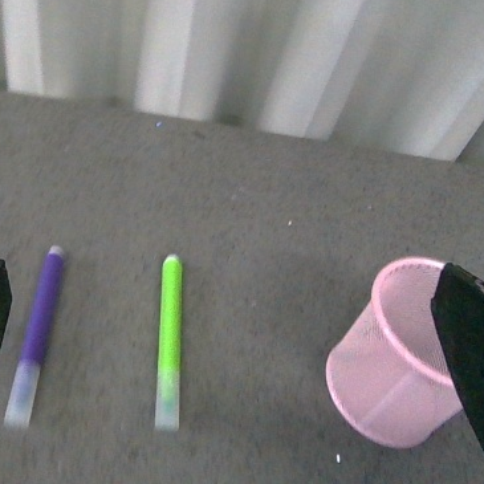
the purple pen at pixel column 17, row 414 offset from gripper (L/R) = Left: 0.103 metres.
fingers to the purple pen forward along the gripper's axis = 0.131 metres.
the purple pen above/below tool axis (wrist cam) = Down: 0.224 metres.
